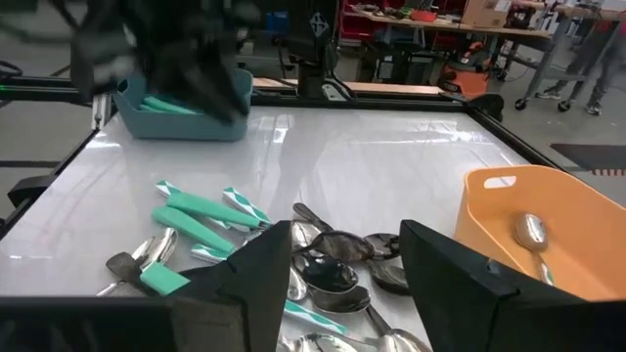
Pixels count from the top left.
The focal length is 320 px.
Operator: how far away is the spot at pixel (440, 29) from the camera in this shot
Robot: approx. 296.8 cm
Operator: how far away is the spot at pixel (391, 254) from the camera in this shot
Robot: approx. 32.0 cm
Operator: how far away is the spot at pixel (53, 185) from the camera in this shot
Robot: approx. 37.5 cm
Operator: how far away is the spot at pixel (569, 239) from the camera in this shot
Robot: approx. 35.7 cm
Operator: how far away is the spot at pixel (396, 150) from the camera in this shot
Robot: approx. 54.2 cm
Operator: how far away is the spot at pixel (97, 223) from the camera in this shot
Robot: approx. 33.5 cm
